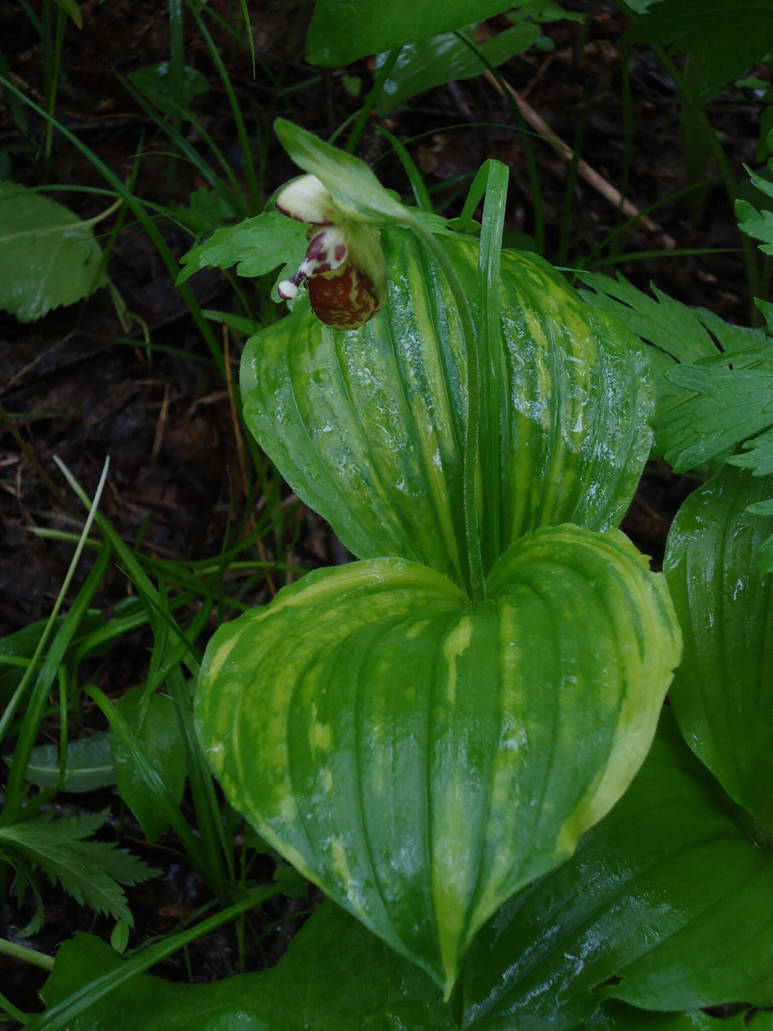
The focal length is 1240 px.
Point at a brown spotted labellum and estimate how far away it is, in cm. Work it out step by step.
Pixel: (334, 258)
Edges: (301, 175), (361, 324)
Span in the image = sqrt((361 - 301)**2 + (324 - 175)**2) = 161 px
Actual span ~ 2.7 cm
Depth = focal length * actual span / span in the image = 1240 * 2.7 / 161 = 20.8 cm
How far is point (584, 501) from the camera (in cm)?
24.7
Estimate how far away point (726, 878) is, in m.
0.222
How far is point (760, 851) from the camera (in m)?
0.232
